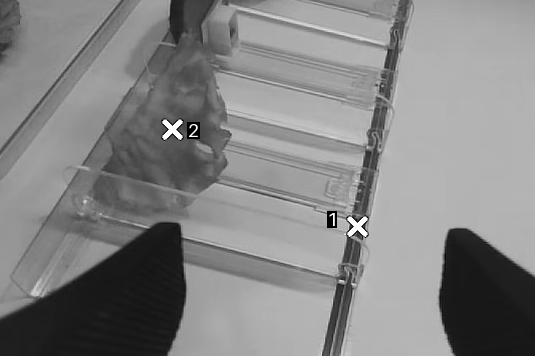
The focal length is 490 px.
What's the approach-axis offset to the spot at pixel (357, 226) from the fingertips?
0.176 m.
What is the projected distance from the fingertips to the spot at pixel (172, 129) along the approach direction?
0.160 m.
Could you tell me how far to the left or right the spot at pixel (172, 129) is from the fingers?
Left by 0.083 m.
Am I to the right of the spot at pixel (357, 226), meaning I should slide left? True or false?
False.
